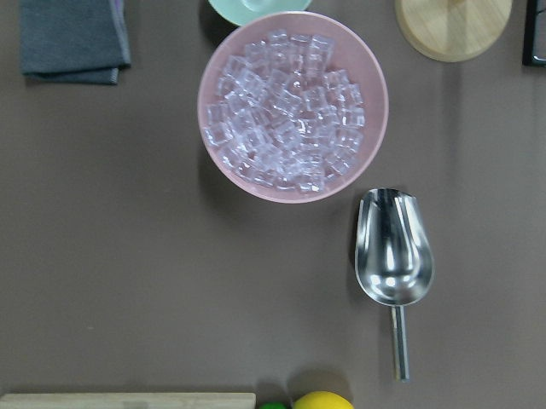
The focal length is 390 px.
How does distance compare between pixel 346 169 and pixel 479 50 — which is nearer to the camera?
pixel 346 169

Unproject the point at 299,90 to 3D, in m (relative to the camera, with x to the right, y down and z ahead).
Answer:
(0.030, -0.130, 0.456)

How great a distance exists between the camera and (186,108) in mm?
497

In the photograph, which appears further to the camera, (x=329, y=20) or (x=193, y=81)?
(x=193, y=81)

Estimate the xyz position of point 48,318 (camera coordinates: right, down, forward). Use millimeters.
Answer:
(-293, 149, 510)

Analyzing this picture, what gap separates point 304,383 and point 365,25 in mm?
477

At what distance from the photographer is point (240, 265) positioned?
20.33 inches

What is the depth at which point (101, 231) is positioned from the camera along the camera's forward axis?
504mm

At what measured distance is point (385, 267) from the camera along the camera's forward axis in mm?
491

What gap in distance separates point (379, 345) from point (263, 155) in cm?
30.6

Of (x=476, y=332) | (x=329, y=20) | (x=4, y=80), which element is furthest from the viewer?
(x=476, y=332)

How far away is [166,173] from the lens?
50.2 centimetres

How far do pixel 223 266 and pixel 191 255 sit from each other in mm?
44

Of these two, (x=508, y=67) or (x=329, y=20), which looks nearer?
(x=329, y=20)

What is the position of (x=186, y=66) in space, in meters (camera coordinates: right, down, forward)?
(-0.109, -0.171, 0.493)

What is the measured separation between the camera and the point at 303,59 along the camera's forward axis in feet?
1.463

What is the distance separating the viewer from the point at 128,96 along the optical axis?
1.615 feet

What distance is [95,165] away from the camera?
49.7 centimetres

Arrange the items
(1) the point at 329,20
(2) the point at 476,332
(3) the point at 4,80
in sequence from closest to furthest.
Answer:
1. (1) the point at 329,20
2. (3) the point at 4,80
3. (2) the point at 476,332

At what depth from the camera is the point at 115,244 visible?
1.661 feet

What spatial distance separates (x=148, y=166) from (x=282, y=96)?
0.192 m

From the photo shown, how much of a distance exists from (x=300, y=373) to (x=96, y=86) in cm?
45.7

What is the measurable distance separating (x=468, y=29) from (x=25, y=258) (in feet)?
2.084
